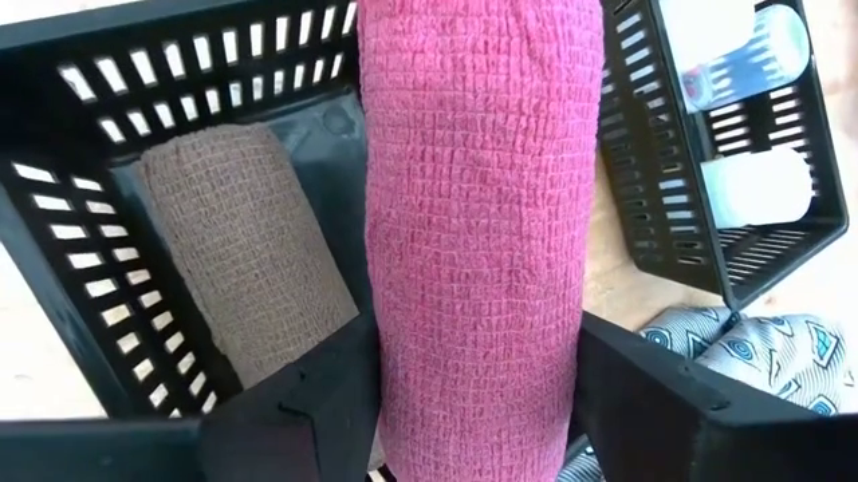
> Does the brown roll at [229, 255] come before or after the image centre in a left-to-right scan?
before
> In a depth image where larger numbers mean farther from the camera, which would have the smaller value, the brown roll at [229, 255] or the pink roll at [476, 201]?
the pink roll
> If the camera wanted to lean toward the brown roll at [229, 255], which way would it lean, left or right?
left
